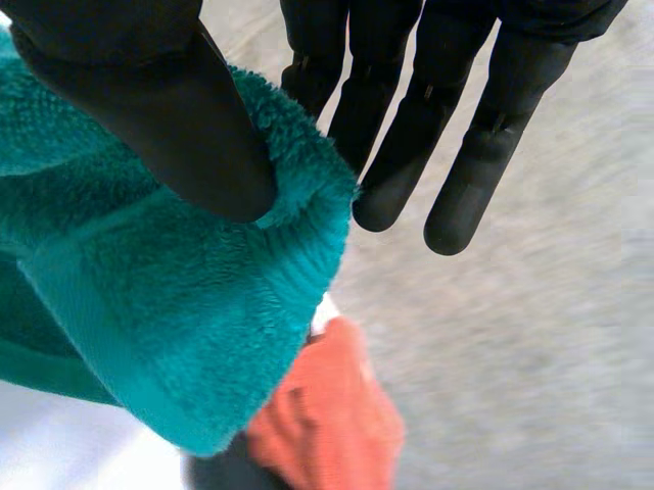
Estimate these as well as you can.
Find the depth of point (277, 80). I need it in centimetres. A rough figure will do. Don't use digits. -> sixty-seven centimetres
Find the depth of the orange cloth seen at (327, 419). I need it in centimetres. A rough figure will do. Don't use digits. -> thirty centimetres
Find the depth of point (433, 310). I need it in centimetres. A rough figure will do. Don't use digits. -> sixty-eight centimetres
